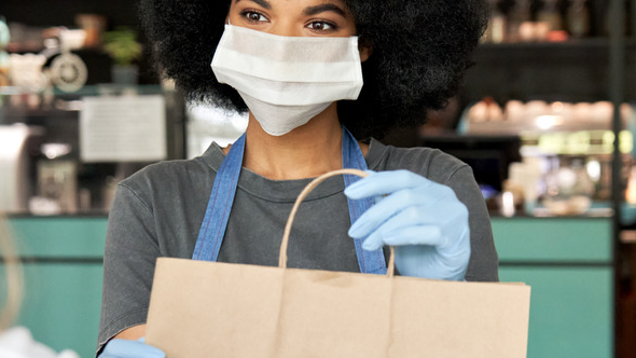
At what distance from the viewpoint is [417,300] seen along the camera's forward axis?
0.98 meters

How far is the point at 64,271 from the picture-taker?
327 cm

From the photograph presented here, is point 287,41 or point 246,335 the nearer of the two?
point 246,335

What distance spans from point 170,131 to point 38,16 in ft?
7.21

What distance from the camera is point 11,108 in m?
3.50

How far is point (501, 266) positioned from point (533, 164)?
0.49 m

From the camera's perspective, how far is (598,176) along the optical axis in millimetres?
3105

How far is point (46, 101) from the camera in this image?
351 cm

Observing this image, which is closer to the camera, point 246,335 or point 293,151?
point 246,335

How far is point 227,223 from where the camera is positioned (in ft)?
4.20

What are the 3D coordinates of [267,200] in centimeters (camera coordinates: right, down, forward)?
(-7, 3, 129)

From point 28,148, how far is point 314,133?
2.38 m

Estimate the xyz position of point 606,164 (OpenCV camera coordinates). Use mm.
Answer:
(925, -47, 3080)

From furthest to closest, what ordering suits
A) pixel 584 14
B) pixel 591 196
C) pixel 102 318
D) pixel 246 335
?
pixel 584 14 > pixel 591 196 > pixel 102 318 > pixel 246 335

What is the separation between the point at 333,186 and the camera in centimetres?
132

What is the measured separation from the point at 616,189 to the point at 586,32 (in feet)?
6.22

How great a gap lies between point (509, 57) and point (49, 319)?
292cm

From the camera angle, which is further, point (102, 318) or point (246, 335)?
point (102, 318)

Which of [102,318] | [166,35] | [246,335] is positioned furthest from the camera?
[166,35]

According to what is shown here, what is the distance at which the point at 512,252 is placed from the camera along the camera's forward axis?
9.88ft

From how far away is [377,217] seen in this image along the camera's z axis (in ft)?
3.46

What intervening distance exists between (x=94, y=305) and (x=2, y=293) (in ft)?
1.27

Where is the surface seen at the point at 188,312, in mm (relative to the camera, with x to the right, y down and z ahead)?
(-140, 143, 1010)
